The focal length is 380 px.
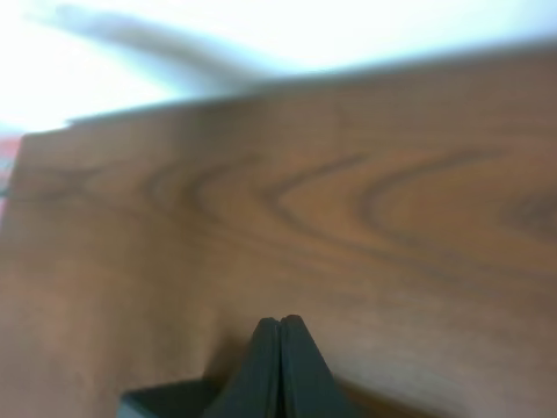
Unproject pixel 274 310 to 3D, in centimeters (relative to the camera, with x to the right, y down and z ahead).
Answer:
(-0.3, 8.5, 31.6)

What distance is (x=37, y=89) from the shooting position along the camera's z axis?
0.539 m

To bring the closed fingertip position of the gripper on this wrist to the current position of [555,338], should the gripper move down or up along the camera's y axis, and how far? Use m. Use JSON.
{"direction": "down", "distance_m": 0.035}

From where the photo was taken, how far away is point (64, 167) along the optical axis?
64.0cm

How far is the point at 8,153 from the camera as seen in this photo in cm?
98.6

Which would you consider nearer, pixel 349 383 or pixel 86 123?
pixel 349 383

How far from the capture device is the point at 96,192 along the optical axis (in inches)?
21.57

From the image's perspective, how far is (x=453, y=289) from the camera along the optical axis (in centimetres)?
23.8

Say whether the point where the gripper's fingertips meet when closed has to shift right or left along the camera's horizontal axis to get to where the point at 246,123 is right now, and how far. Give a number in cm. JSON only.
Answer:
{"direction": "left", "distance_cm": 3.1}

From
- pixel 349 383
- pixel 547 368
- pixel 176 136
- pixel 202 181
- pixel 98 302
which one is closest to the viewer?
pixel 547 368

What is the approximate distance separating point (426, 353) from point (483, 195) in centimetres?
10.6

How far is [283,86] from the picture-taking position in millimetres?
364

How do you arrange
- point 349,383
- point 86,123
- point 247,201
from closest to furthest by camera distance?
point 349,383 < point 247,201 < point 86,123

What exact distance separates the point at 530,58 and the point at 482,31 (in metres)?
0.035

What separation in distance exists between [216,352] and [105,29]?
31.8cm

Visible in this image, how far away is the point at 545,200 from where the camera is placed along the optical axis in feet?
0.714

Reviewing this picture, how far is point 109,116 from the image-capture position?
576mm

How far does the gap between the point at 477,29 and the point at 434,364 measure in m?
0.218

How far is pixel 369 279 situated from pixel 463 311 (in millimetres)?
64

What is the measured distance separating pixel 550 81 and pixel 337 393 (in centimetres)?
25.2

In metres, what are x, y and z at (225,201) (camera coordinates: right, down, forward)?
(-0.053, -0.008, 0.378)

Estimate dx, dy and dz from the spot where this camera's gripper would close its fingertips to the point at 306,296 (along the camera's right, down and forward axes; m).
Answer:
(0.024, 0.035, 0.205)

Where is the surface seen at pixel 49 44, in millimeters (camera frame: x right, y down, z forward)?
(-247, -177, 399)

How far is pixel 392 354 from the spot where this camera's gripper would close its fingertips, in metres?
0.186

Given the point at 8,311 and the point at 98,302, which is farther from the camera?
the point at 8,311

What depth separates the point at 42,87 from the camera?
20.69 inches

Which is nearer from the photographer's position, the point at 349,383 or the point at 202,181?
the point at 349,383
